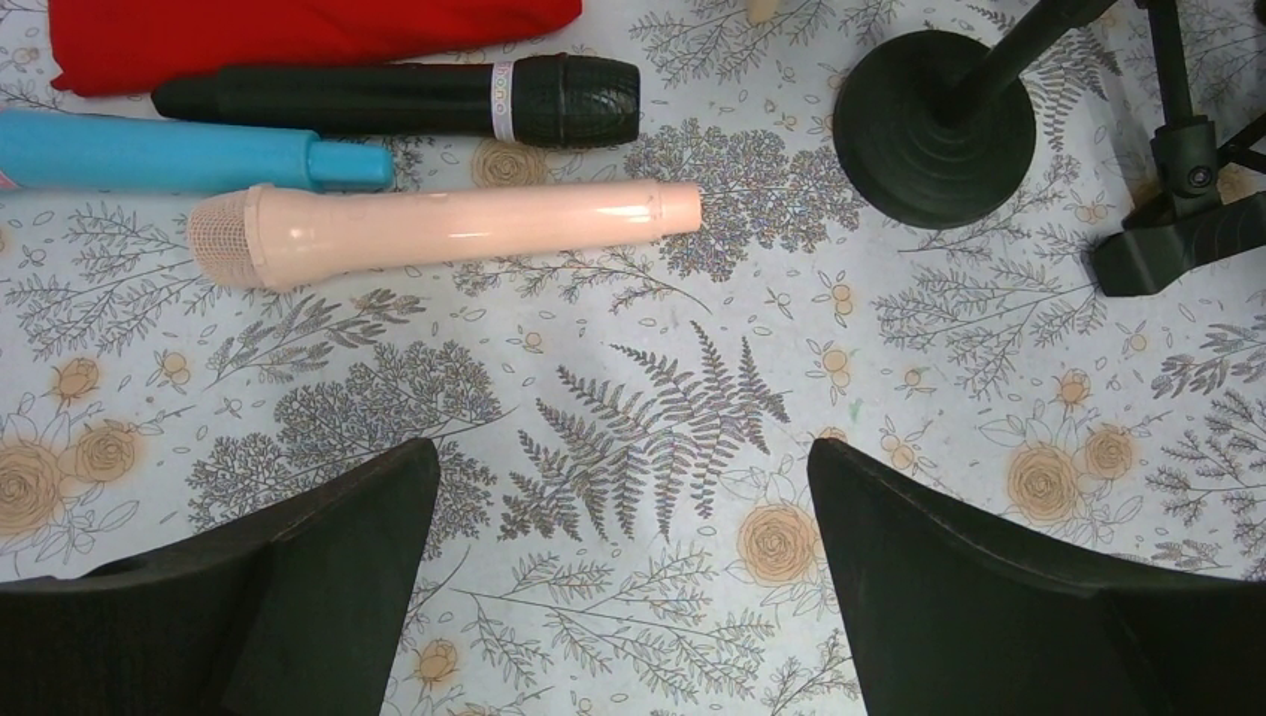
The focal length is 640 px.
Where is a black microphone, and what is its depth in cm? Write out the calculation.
Pixel: (551, 100)
Edge pixels: (153, 100), (639, 100)
Apparent size = 639 − 153 = 486 px
Real size ≈ 23.2 cm
Depth = focal length × real size ÷ apparent size = 640 × 23.2 ÷ 486 = 30.6 cm
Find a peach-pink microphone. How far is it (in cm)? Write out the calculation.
Pixel: (275, 237)
Edge pixels: (188, 238), (675, 232)
Apparent size = √((675 − 188)² + (238 − 232)²) = 487 px
Real size ≈ 21.8 cm
Depth = focal length × real size ÷ apparent size = 640 × 21.8 ÷ 487 = 28.6 cm
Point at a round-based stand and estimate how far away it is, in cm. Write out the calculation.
Pixel: (933, 172)
Edge pixels: (863, 58), (1003, 203)
Apparent size = √((1003 − 863)² + (203 − 58)²) = 202 px
Real size ≈ 10.7 cm
Depth = focal length × real size ÷ apparent size = 640 × 10.7 ÷ 202 = 33.9 cm
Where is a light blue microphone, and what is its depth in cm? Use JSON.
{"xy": [63, 149], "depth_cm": 28.7}
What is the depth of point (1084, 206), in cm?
35.5
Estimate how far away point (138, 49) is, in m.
0.304
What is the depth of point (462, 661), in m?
0.303
